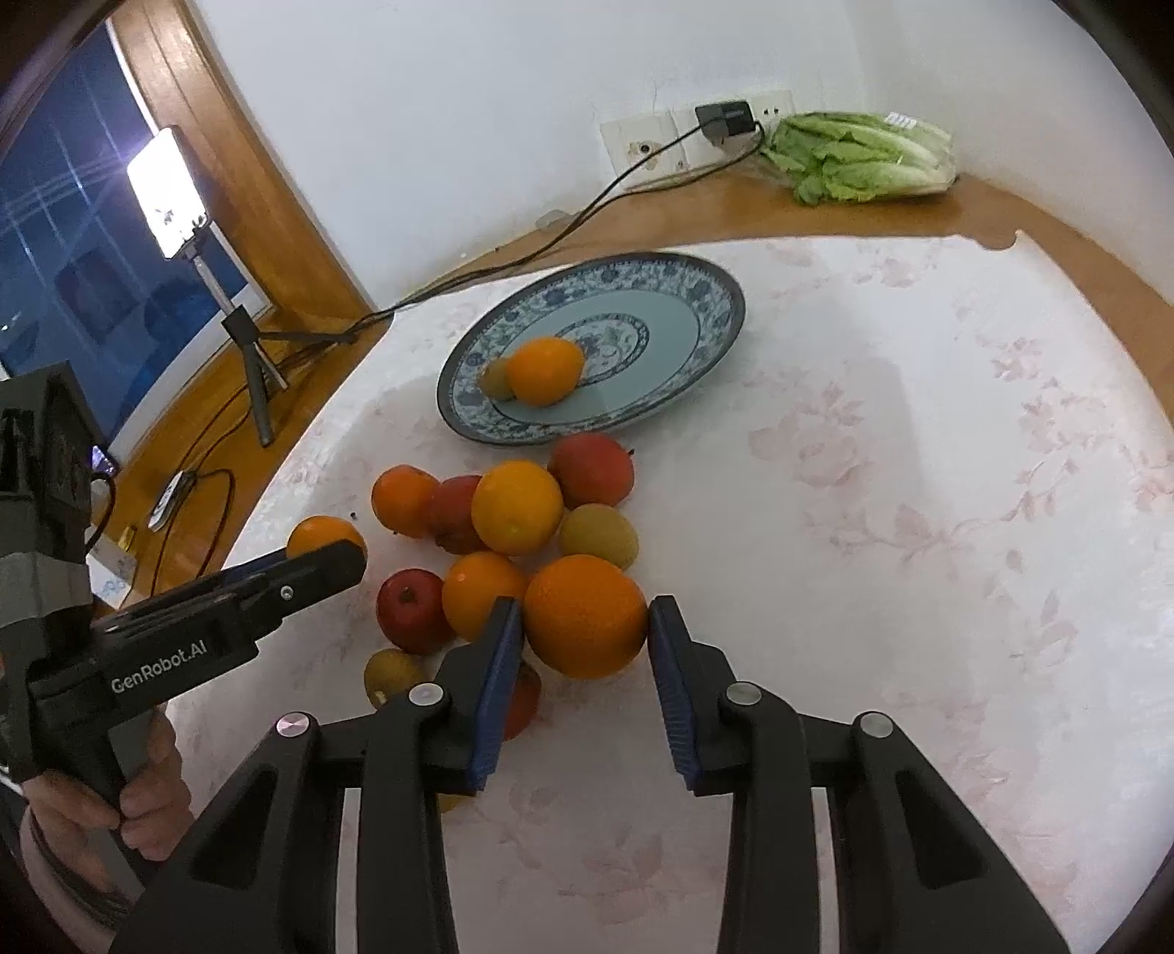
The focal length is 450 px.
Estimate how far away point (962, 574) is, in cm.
11.0
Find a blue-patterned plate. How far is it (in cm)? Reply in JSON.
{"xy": [654, 319], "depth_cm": 24.0}
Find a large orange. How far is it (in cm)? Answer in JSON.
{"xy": [585, 617], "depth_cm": 11.0}
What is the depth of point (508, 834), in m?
0.111
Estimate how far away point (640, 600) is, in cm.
11.6
